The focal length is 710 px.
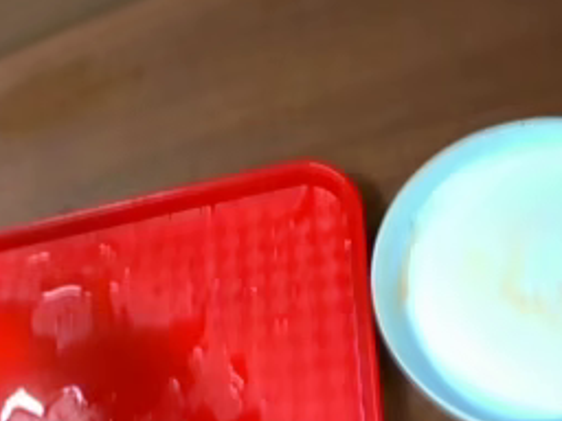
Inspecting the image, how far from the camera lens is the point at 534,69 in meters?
0.489

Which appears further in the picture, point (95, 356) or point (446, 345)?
point (95, 356)

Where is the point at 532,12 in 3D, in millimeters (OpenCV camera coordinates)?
(175, -139, 510)

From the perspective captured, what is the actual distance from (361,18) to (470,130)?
0.140 m

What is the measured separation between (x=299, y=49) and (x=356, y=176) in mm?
133

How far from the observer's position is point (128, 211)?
54.4 cm

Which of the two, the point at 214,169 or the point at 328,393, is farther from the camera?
the point at 214,169

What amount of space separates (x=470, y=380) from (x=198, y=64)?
34.6 cm

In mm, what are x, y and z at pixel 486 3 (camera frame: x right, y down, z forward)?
(148, -151, 528)

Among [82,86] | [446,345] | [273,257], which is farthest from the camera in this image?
[82,86]

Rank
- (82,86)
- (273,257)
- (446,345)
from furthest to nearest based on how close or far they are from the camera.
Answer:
(82,86) > (273,257) > (446,345)

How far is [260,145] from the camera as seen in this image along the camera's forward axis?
0.544 m

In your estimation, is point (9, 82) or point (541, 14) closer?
point (541, 14)

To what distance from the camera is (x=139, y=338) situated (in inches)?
19.75

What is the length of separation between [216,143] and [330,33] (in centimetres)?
12.5

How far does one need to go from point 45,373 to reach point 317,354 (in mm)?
211

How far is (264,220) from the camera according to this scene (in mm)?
508

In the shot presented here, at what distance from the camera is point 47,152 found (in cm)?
62.8

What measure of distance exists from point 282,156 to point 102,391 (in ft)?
0.699

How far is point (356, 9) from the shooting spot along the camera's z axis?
57.0cm

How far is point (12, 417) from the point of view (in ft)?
1.672

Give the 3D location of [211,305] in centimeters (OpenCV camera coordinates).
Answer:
(-4.9, 6.6, 49.3)

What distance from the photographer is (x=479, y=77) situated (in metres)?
0.502
